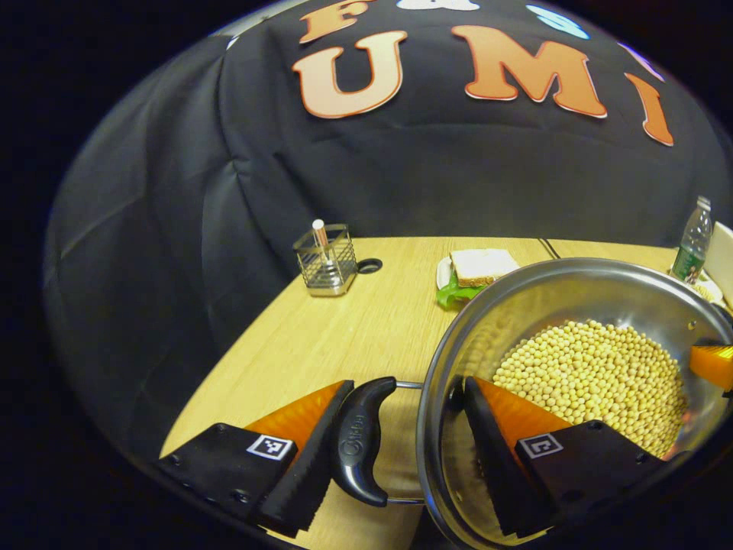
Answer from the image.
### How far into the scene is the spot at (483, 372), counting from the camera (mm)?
145mm

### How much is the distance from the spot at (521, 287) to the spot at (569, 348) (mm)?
86mm

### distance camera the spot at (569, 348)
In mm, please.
142mm

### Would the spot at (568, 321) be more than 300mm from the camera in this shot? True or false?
false

